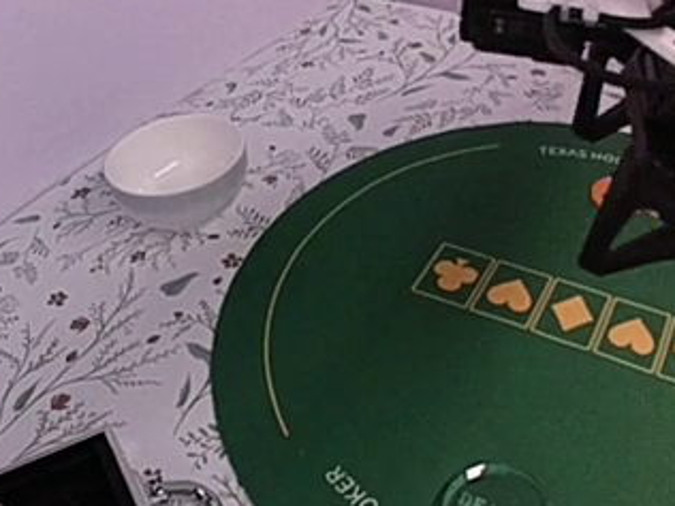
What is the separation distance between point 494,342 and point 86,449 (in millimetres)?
265

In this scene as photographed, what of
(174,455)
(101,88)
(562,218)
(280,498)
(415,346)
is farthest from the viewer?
(101,88)

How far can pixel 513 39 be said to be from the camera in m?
0.30

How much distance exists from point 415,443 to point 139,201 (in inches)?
10.70

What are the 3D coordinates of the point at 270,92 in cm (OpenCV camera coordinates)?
(-6.9, -16.9, 75.7)

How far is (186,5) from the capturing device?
0.73m

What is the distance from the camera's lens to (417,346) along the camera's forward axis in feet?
1.55

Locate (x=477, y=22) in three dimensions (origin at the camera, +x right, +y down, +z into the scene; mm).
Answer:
(63, -99, 305)

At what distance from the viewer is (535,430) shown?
0.42m

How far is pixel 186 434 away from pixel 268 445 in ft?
0.18

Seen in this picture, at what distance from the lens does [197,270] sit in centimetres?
55.3

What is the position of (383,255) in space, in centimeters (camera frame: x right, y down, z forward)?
(3.4, 0.2, 54.5)

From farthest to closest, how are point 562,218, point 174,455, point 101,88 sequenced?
point 101,88 → point 562,218 → point 174,455

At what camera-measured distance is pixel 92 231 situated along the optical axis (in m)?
0.60

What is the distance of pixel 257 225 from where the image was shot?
23.23 inches

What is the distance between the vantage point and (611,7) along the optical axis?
0.28m

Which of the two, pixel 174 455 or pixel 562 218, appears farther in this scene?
pixel 562 218

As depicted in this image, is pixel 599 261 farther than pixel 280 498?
No

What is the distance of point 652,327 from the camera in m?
0.47

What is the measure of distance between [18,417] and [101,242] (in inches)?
7.27

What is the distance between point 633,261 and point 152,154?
417mm

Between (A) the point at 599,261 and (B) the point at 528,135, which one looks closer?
(A) the point at 599,261

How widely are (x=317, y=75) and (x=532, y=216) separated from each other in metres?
0.32
